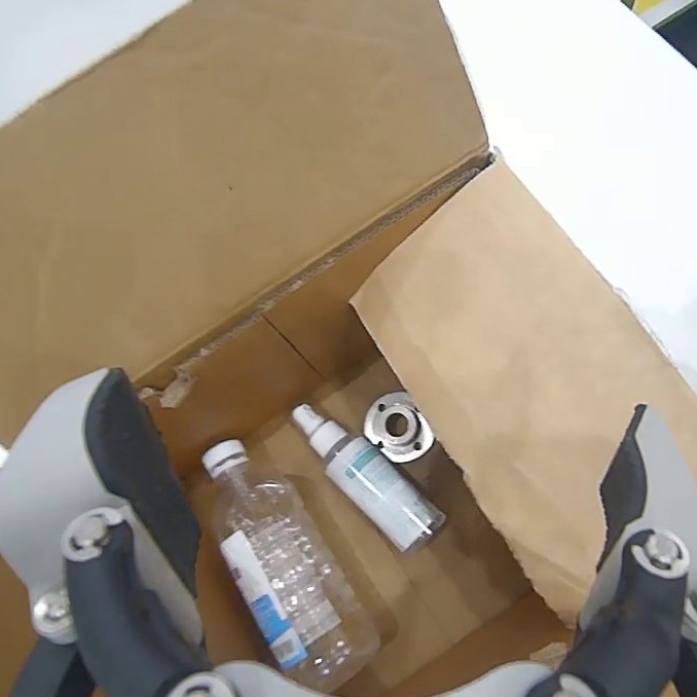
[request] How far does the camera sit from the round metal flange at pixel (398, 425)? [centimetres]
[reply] Estimated at 39.5 centimetres.
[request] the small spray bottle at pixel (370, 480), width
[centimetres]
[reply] Maybe 4.0 centimetres.
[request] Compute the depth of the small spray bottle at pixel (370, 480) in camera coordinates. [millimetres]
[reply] Looks like 356 millimetres.
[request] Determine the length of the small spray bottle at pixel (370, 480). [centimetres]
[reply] Around 14.6 centimetres, longest side.
